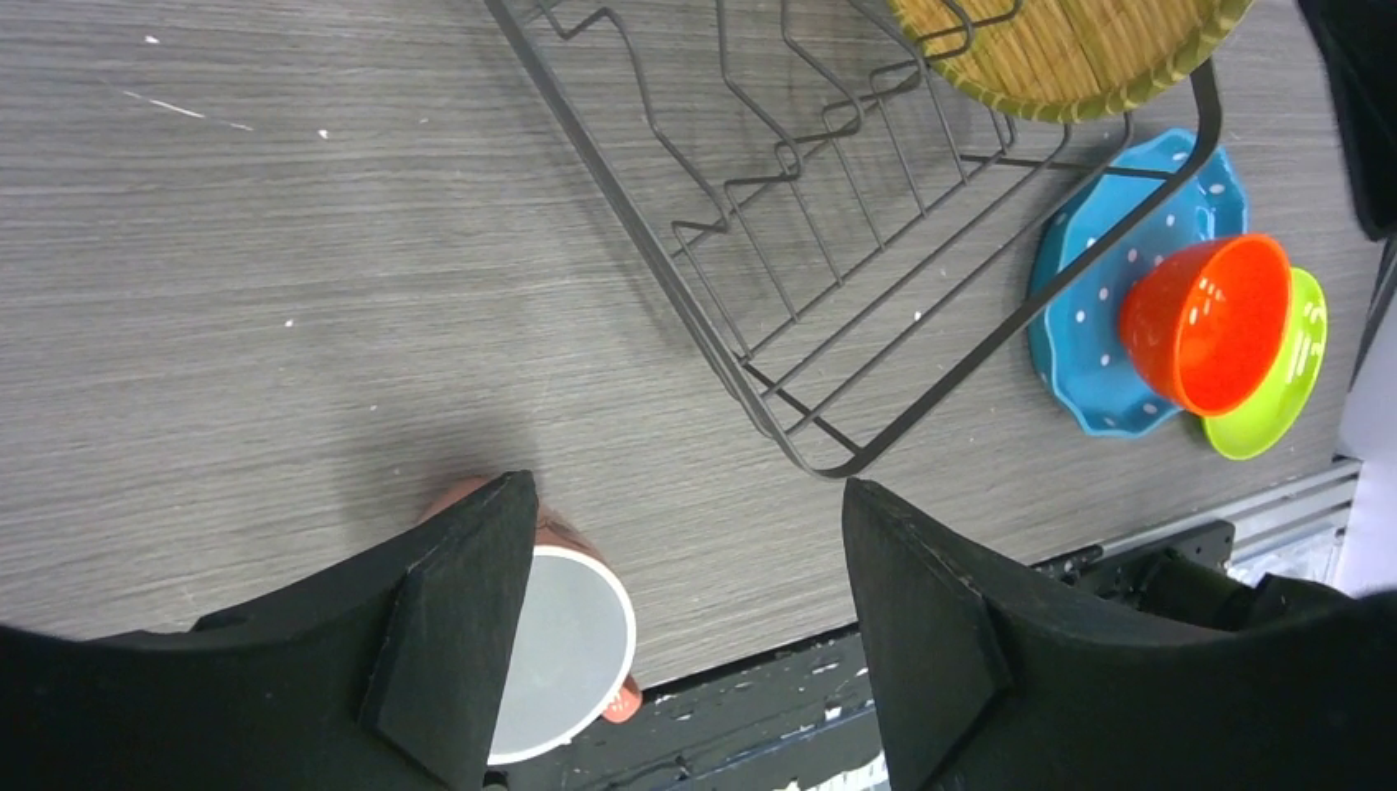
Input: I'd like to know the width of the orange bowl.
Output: Roughly 0.113 m.
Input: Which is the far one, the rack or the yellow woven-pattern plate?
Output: The rack.
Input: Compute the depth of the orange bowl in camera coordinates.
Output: Roughly 0.459 m.
